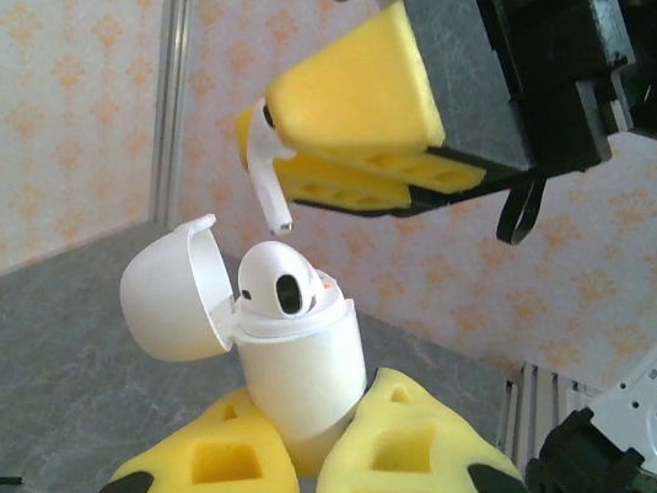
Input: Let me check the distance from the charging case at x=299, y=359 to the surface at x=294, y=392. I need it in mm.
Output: 5
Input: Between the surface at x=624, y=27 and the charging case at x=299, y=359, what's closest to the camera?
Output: charging case at x=299, y=359
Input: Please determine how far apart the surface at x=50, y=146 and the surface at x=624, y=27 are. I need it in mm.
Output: 759
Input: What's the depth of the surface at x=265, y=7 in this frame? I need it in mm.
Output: 763
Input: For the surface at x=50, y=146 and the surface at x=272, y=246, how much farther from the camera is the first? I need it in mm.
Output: 624
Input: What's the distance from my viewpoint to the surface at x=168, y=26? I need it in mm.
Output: 809
